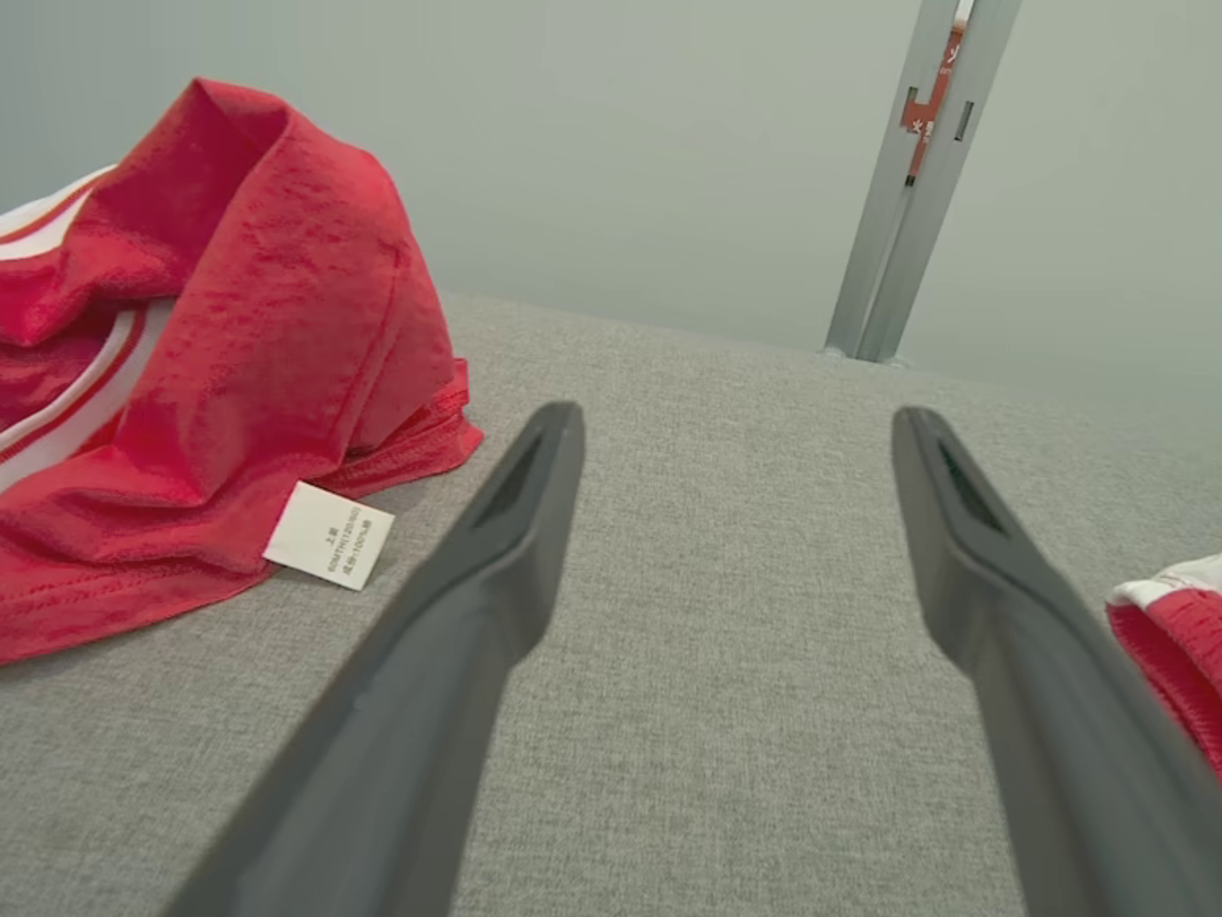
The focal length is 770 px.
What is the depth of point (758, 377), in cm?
42.2
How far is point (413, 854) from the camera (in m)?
0.061
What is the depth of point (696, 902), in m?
0.187
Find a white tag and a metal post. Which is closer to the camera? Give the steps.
White tag: pixel (331, 538), depth ≈ 24.2 cm
Metal post: pixel (944, 101), depth ≈ 67.2 cm
Comparison: 24.2 < 67.2
Answer: white tag
